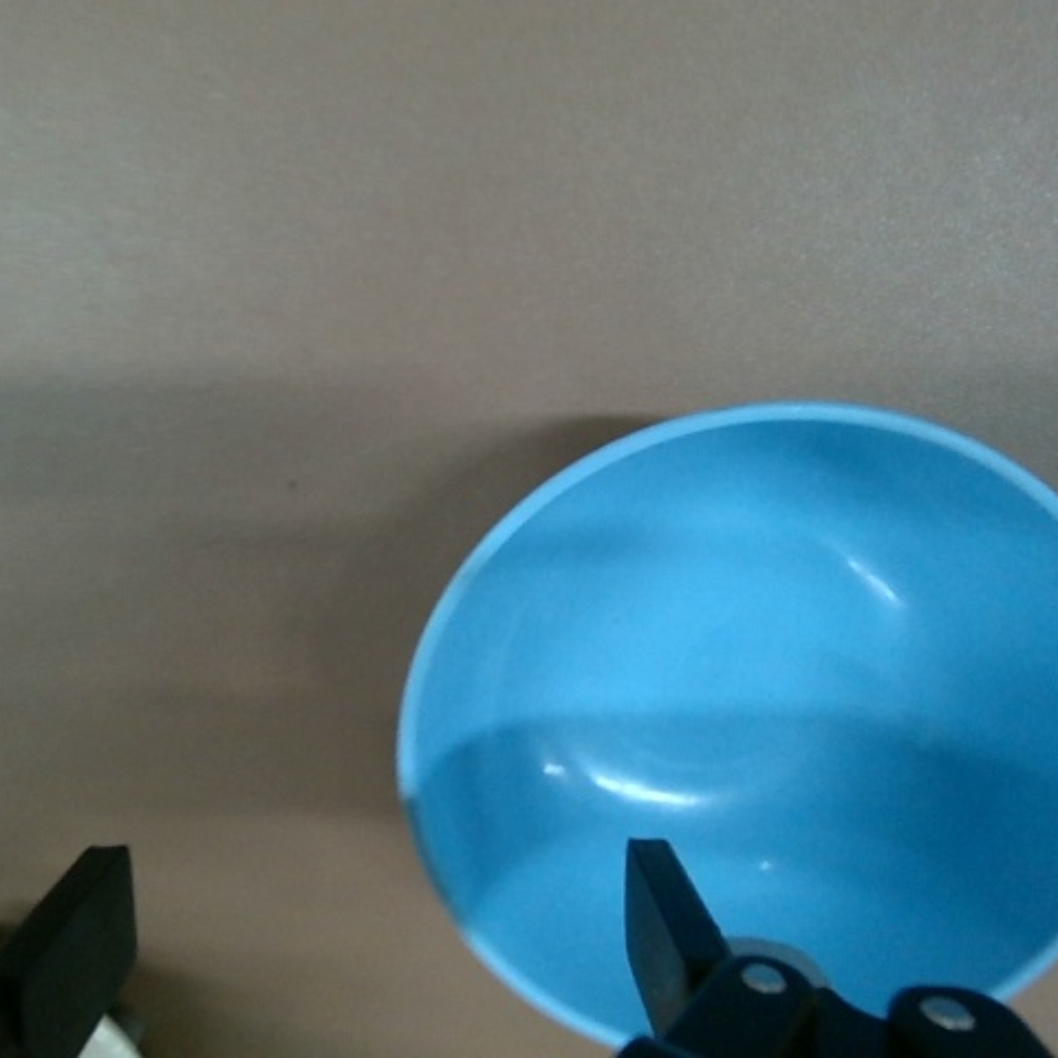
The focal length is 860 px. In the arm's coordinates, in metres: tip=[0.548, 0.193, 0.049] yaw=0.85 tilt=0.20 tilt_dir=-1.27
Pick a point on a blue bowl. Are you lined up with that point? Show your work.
Blue bowl: pixel (810, 644)
Going straight down, the gripper lands at: (422, 713)
Offset right in the image ≈ 0.096 m
Offset up in the image ≈ 0.023 m
Image right, in the arm's axes = (cos(yaw), sin(yaw)) = (cos(0.85), sin(0.85)) = (0.660, 0.751)
Image up, in the arm's axes = (-sin(yaw), cos(yaw)) = (-0.751, 0.660)
Move = offset right * image right + offset up * image up = 0.096 * (0.660, 0.751) + 0.023 * (-0.751, 0.660) = (0.046, 0.087) m
New position = tip + move = (0.548, 0.193) + (0.046, 0.087) = (0.594, 0.280) m
Distance to move = sqrt(0.046^2 + 0.087^2) = 0.098 m
Lined up (within 0.02 m)? 0.098 >= 0.02, so no
